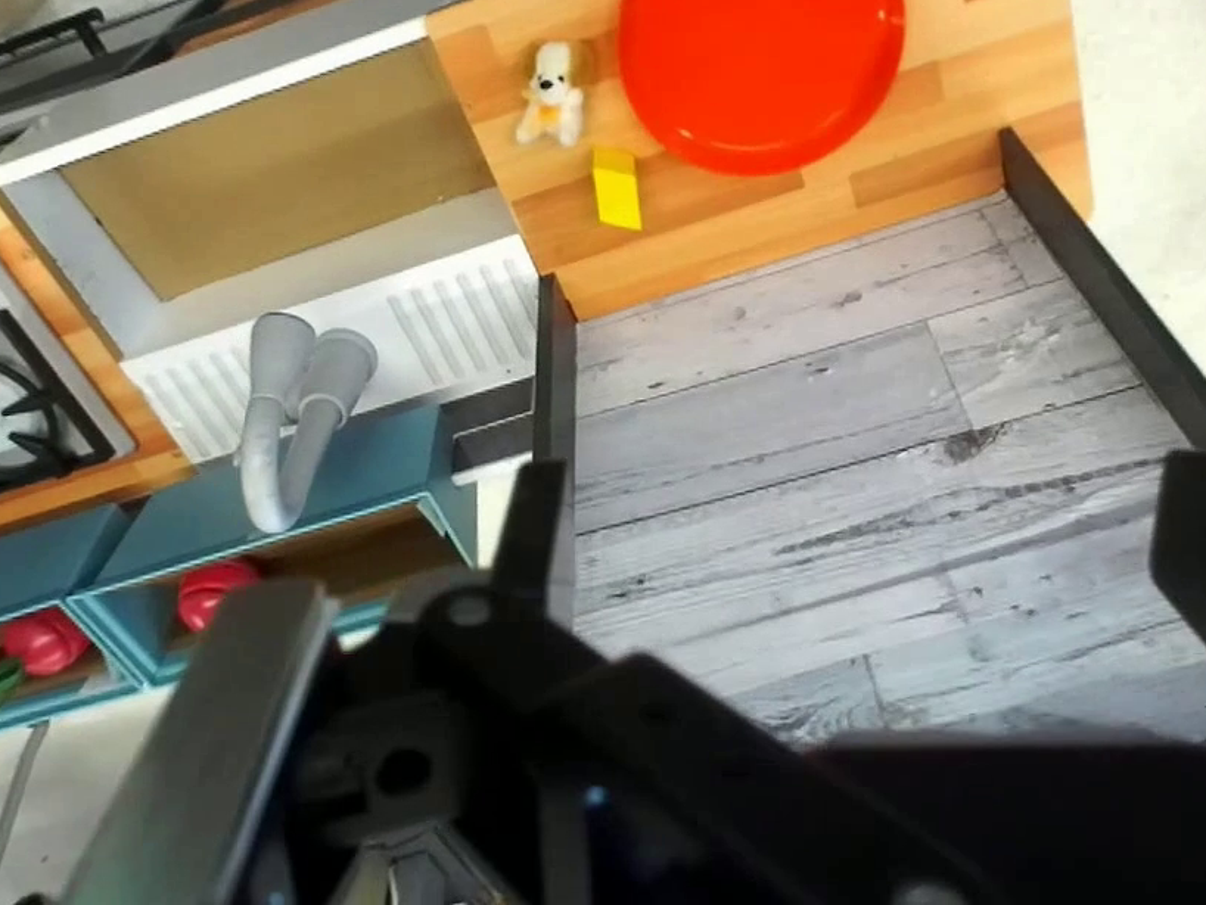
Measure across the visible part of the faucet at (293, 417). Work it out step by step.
Actual span ≈ 12.1 cm
Edge pixels: (262, 531), (317, 333)
Apparent span = √((317 - 262)² + (531 - 333)²) = 205 px
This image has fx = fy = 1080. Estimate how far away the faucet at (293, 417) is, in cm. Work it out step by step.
Distance = focal length · actual span / apparent span = 1080 · 12.1 / 205 = 63.7 cm
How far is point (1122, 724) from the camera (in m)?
0.431
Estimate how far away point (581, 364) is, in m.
0.756
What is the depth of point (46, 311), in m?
0.778
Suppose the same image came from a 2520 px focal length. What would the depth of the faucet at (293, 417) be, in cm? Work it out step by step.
Distance = focal length · actual span / apparent span = 2520 · 12.1 / 205 = 148.7 cm
